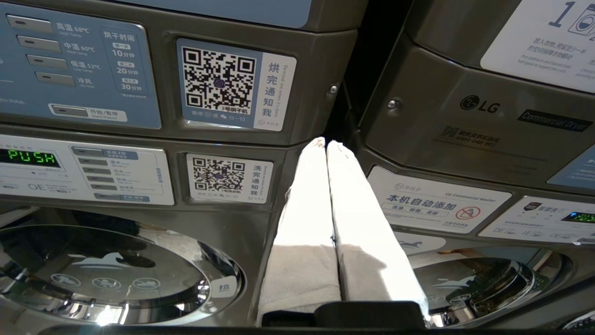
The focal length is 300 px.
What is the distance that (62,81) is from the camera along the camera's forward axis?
10.18 inches

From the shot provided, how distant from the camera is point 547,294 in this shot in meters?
0.75

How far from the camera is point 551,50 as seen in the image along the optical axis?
246mm

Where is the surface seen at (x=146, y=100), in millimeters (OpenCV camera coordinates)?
(-137, -63, 279)

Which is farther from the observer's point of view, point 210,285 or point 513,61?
point 210,285

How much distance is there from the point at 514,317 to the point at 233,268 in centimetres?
88.6

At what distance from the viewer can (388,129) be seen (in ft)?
1.10

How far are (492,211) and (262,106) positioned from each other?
35.3cm

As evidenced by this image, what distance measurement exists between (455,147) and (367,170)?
0.334 feet

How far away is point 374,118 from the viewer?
0.34 meters

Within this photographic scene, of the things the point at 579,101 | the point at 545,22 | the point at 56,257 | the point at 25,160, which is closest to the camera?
the point at 545,22

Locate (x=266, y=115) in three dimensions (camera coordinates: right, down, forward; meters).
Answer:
(-0.031, -0.054, 0.303)

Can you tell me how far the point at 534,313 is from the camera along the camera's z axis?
865 millimetres

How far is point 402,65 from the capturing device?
0.952ft

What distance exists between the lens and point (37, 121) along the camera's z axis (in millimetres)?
290

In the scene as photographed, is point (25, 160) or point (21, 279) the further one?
point (21, 279)

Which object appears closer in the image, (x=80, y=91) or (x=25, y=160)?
(x=80, y=91)

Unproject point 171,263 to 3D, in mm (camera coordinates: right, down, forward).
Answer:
(-234, 174, 567)

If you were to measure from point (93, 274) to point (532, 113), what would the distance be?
73.6 cm

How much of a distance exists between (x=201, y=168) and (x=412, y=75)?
0.25 m

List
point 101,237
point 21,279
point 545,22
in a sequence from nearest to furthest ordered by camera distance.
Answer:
point 545,22, point 101,237, point 21,279

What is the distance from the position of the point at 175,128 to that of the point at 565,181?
1.502ft

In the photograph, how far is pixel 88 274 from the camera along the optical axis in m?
0.59
